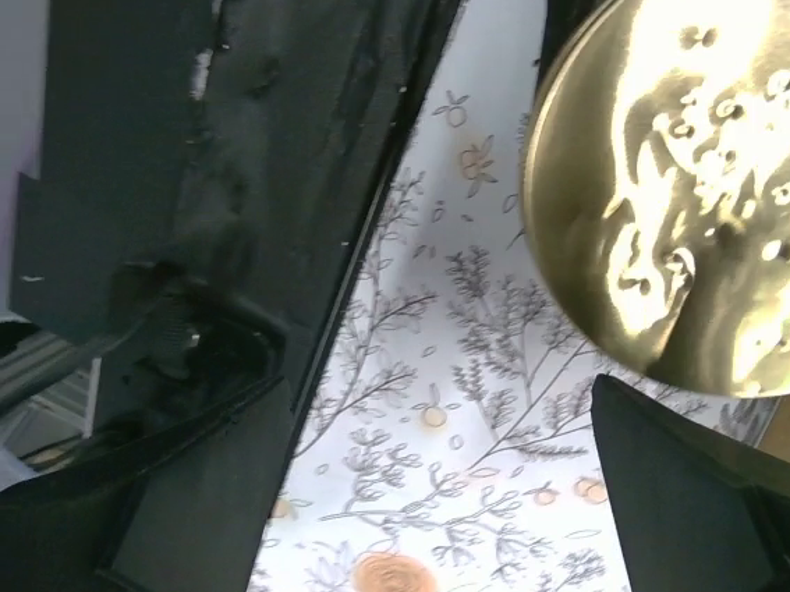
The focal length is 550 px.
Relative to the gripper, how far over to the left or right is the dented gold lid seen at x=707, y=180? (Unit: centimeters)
right: 4.7 cm
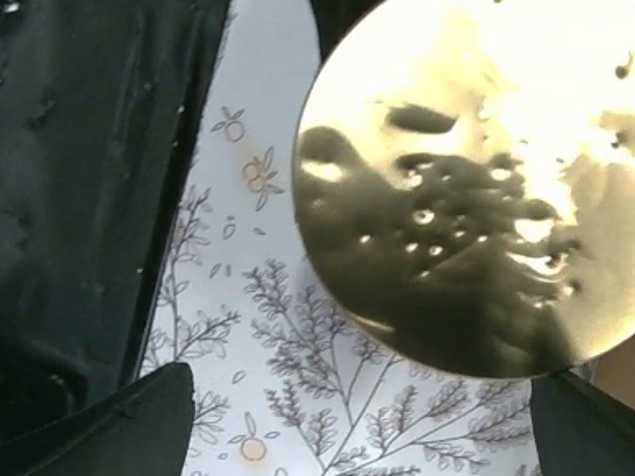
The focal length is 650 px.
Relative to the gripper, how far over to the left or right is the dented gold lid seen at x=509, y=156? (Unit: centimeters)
right: 2.8 cm
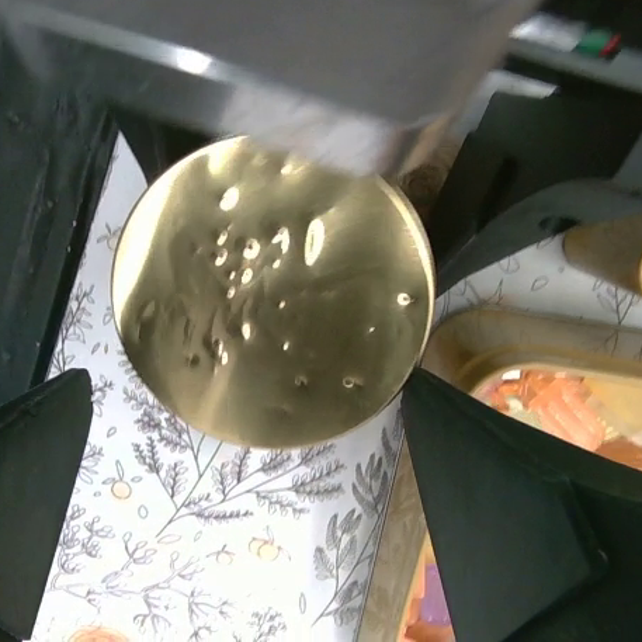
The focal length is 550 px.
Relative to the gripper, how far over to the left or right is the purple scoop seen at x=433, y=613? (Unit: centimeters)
right: 7.4 cm
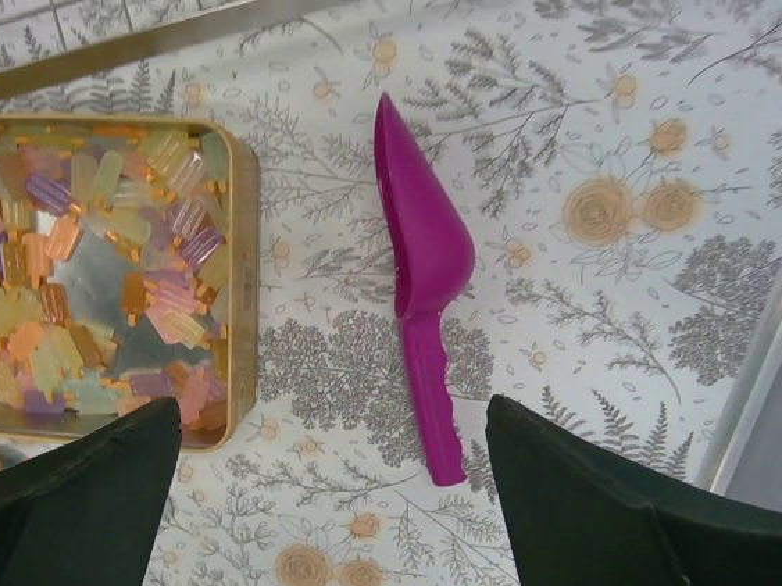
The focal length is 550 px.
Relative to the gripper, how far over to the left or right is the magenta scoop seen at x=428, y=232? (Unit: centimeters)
right: 4.7 cm
